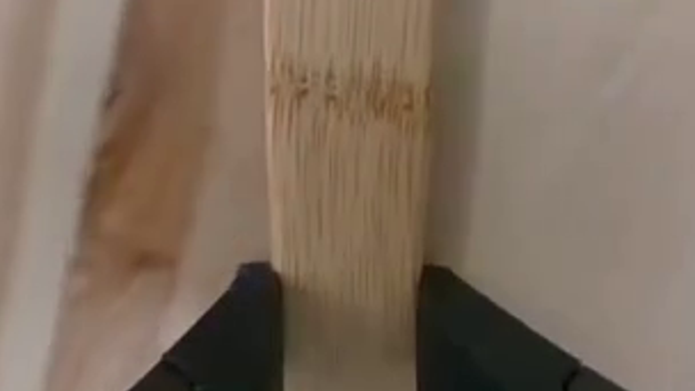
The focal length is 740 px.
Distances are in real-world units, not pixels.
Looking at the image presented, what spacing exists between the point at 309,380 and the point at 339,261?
0.015 metres

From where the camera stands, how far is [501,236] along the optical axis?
3.29 inches

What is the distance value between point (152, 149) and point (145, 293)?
17 millimetres

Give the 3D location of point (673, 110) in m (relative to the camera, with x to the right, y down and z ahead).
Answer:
(0.034, -0.009, 0.080)

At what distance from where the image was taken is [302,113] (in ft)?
0.232

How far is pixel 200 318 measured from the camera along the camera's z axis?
8.2cm

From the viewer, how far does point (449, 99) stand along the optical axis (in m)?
0.076

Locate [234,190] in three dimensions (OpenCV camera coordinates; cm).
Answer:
(-1.2, 0.0, 7.5)

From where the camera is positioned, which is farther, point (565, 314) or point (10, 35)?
point (565, 314)

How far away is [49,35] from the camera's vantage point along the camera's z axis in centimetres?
6.7

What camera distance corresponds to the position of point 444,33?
73mm

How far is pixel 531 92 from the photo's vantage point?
0.078 meters

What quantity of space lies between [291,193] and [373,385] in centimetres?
2.6

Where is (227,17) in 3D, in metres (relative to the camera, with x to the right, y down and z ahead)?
(-0.011, -0.017, 0.068)

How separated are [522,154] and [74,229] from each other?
48 mm

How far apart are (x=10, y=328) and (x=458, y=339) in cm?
4.9

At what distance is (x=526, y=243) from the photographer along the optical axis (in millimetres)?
84

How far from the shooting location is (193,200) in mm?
75
